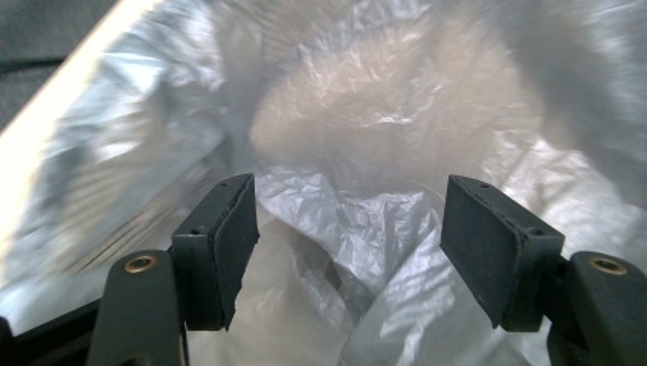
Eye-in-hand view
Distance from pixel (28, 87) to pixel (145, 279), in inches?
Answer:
~59.8 in
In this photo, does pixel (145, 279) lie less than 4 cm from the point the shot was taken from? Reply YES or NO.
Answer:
NO
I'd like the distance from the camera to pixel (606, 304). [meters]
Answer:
~0.055 m
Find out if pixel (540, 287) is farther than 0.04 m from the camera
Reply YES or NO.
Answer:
YES
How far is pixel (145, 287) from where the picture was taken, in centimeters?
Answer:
~6.2 cm
